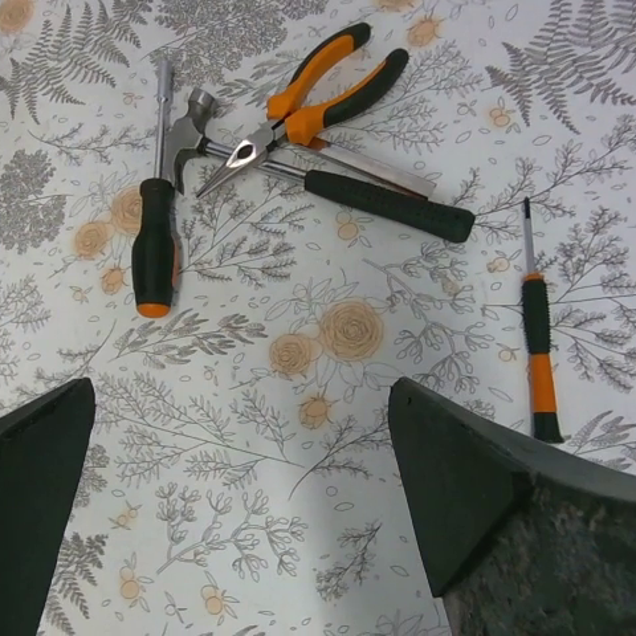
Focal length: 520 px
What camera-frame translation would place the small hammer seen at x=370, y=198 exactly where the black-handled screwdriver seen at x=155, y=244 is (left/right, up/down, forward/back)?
0.137 meters to the left, 0.026 meters down and 0.018 meters forward
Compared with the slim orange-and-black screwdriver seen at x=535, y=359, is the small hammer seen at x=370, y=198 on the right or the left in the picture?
left
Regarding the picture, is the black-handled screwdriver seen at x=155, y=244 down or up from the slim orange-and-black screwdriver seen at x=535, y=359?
up
